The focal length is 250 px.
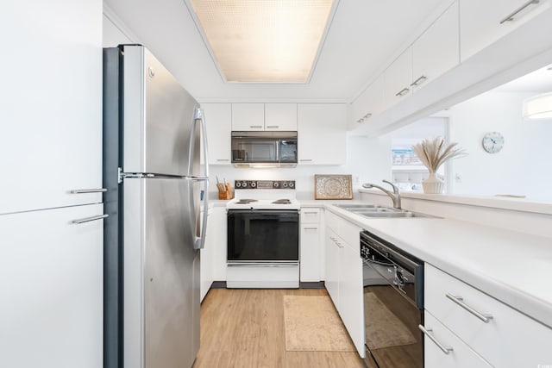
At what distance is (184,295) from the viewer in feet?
4.41

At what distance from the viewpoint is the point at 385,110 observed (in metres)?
2.10

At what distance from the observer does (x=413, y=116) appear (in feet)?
7.42

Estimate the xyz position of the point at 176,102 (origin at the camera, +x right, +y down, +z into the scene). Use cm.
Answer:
(-49, -41, 123)

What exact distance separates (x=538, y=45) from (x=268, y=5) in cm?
139

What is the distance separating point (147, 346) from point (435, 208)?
71.4 inches

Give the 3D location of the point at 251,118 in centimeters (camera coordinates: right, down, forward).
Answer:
(-30, -79, 301)

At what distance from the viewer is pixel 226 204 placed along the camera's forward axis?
2.69 meters

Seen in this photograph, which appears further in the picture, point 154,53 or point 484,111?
point 484,111

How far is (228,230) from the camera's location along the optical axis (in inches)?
103

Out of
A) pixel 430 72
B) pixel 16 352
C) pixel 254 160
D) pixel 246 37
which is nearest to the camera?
pixel 16 352

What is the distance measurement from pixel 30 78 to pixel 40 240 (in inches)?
17.0

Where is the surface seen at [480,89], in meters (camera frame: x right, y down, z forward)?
(1.26, -0.58, 1.52)

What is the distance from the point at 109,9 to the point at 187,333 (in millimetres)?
1929

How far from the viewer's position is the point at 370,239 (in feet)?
4.40

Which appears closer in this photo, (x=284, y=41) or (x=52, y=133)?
(x=52, y=133)

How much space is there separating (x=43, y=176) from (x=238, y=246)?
2061 millimetres

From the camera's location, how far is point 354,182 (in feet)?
10.8

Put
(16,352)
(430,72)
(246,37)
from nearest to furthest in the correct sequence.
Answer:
(16,352) < (430,72) < (246,37)

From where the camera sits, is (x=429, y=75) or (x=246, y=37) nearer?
(x=429, y=75)

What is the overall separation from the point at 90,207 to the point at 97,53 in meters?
0.56

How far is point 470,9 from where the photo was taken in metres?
1.15

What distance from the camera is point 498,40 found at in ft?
3.39
